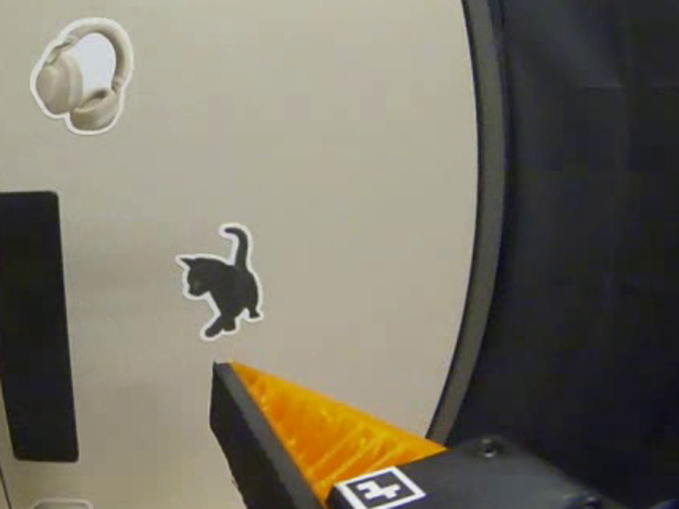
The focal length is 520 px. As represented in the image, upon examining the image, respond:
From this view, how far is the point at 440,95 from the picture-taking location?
0.247 meters

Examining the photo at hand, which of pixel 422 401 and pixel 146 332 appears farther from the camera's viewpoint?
pixel 422 401

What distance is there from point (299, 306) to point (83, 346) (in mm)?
102

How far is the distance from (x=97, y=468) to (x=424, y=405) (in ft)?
0.625

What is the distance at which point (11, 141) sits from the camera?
16.9 cm

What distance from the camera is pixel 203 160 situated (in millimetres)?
206

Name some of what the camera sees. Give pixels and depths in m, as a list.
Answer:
- black cat (224, 284): 0.227 m

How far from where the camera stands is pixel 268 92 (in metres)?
0.209

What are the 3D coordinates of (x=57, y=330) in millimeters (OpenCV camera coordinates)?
(-107, 39, 179)

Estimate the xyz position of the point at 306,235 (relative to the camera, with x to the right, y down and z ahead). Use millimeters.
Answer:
(-15, -10, 235)

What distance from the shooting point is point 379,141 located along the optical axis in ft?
0.781

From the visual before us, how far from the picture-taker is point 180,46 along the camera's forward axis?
0.616 feet

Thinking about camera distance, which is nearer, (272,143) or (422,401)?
(272,143)

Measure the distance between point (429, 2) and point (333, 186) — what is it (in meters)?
0.117

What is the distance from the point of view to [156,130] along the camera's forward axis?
0.635 ft

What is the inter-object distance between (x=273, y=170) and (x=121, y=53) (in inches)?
3.45

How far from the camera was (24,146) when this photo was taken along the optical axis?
17.2 cm
